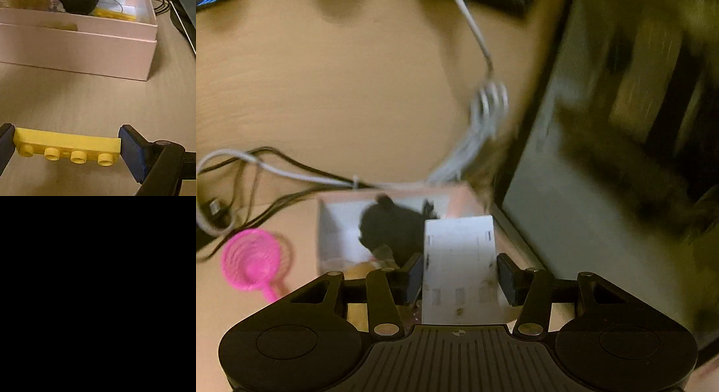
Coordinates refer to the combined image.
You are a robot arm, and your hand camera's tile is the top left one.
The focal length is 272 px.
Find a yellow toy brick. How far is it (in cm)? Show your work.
Pixel: (66, 144)
Endpoints: (65, 158), (67, 133)
Apparent size = sqrt((67 - 65)^2 + (158 - 133)^2) = 25 px
Physical size ≈ 1.2 cm
Depth = focal length * physical size / apparent size = 272 * 1.2 / 25 = 13.1 cm
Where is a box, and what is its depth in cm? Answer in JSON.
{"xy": [62, 46], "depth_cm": 28.0}
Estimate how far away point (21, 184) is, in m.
0.19
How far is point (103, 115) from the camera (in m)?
0.25
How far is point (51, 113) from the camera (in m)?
0.25
